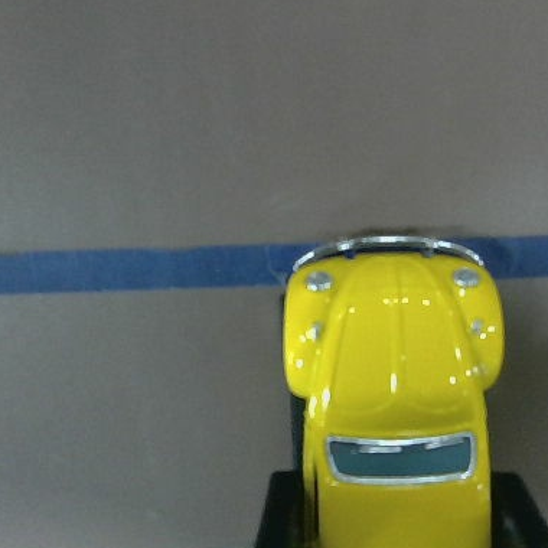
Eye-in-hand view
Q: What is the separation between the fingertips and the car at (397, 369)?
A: 4.2 centimetres
